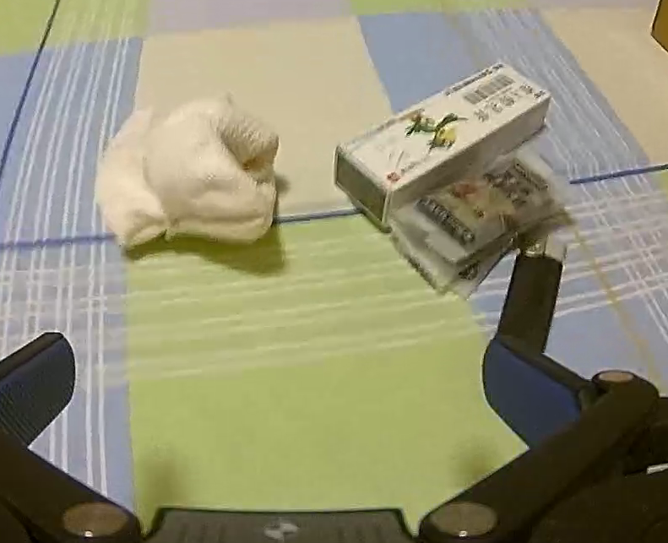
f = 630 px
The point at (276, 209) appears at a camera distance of 0.30 m.
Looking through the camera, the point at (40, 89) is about 0.34 m away.
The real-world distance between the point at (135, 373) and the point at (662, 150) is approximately 0.32 m.
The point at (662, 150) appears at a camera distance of 0.34 m.
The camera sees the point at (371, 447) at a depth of 0.23 m.
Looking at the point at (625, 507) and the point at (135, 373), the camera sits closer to the point at (625, 507).
